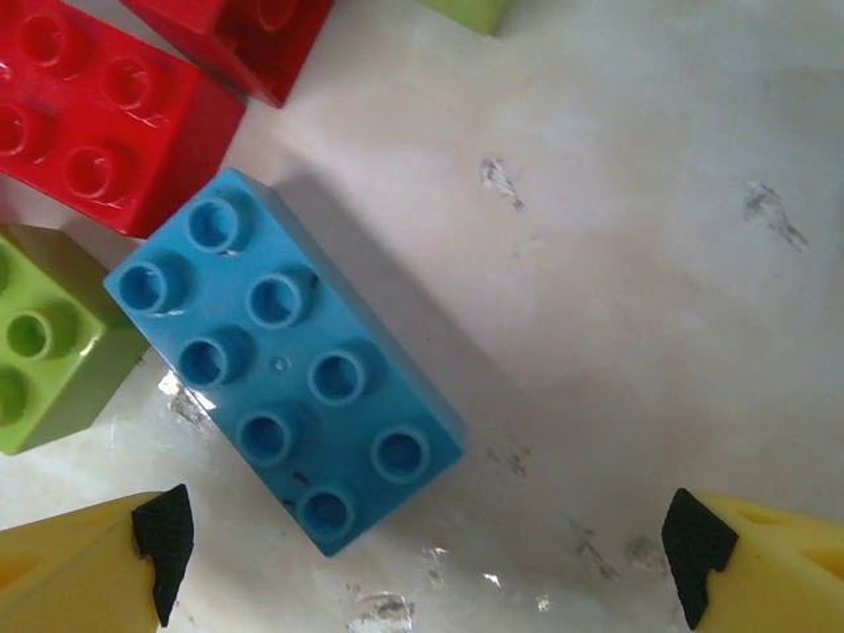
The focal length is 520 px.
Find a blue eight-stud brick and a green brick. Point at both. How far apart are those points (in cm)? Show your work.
Blue eight-stud brick: at (284, 356), depth ≈ 9.0 cm
Green brick: at (40, 343), depth ≈ 9.5 cm
Gap across the image ≈ 4.7 cm
Depth gap = 9.5 - 9.0 = 0.5 cm
Total distance = √(gap across the image² + depth gap²) = √(4.7² + 0.5²) = 4.7 cm
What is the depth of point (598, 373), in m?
0.10
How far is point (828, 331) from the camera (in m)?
0.10
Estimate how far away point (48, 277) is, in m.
0.09
